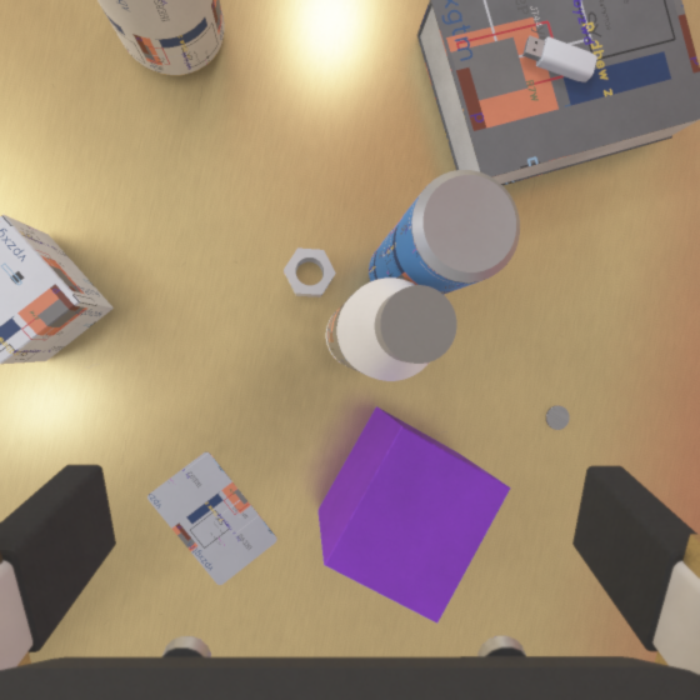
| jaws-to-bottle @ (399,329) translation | right by 2.0 cm, then up by 2.3 cm, then forward by 7.5 cm |
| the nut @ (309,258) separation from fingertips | 23.6 cm |
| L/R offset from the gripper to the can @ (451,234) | right by 4.9 cm |
